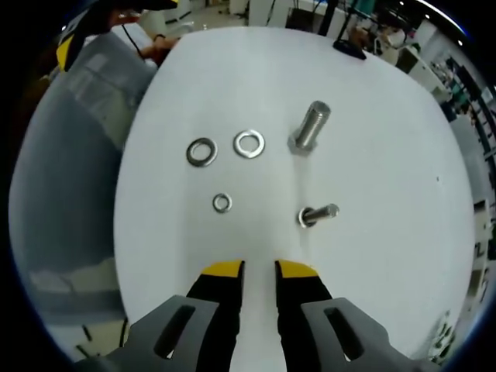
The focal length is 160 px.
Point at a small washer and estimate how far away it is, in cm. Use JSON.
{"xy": [252, 133], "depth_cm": 18.1}
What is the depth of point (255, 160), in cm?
17.3
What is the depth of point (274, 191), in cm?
16.4
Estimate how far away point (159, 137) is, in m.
0.180
